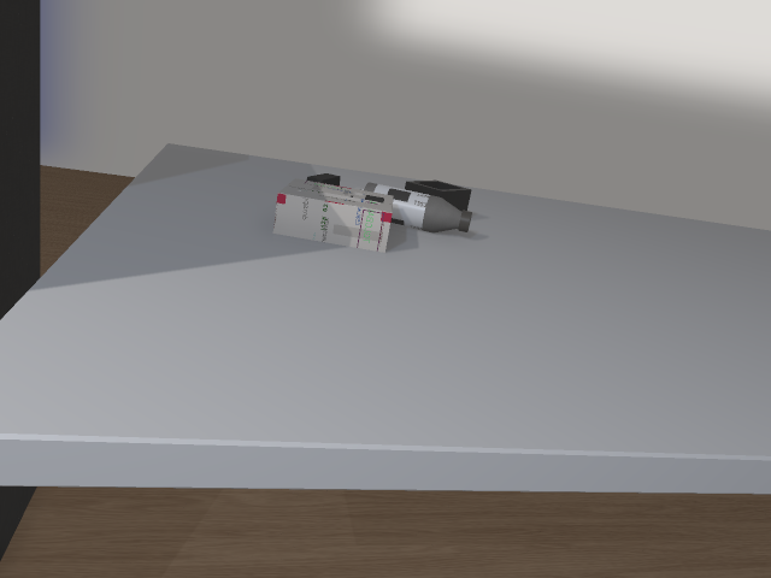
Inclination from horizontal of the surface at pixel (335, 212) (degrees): 90
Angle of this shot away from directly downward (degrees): 72
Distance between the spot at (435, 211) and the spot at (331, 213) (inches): 7.5
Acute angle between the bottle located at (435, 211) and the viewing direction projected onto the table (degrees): 80
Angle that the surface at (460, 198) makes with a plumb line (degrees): 0
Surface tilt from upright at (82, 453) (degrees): 0
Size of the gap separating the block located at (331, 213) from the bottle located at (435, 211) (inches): 1.0
